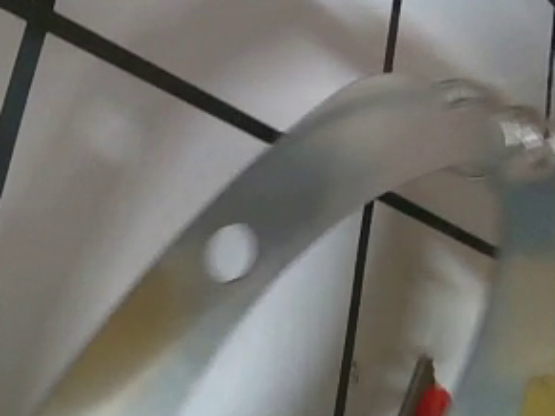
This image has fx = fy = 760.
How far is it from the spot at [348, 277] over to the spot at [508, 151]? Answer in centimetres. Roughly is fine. 5 cm or so.
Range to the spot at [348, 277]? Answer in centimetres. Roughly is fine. It's roughly 18 cm from the lens.
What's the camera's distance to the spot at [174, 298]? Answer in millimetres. Maybe 119 mm.
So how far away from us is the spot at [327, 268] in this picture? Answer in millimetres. 178 mm or so.
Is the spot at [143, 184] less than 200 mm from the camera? yep
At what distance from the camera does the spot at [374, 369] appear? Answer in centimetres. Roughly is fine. About 19 cm.
